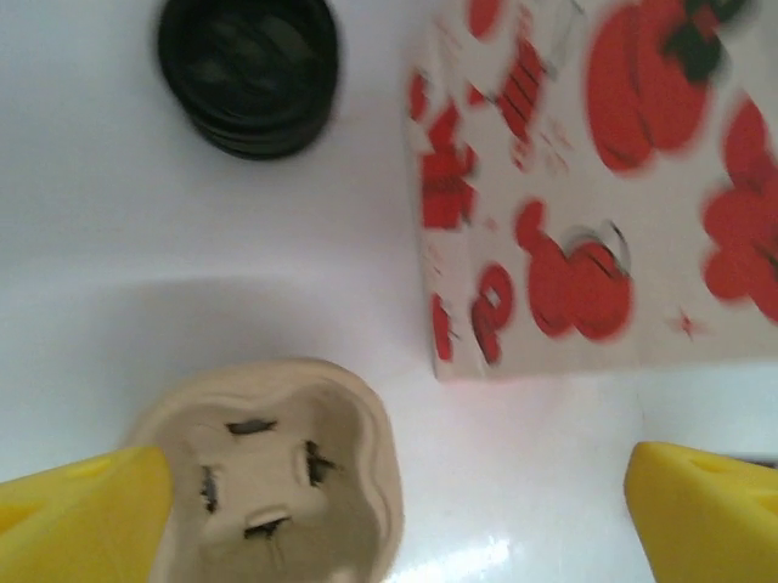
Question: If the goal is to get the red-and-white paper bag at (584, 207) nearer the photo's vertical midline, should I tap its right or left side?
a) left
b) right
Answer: b) right

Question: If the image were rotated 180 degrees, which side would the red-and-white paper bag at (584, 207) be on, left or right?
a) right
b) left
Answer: b) left

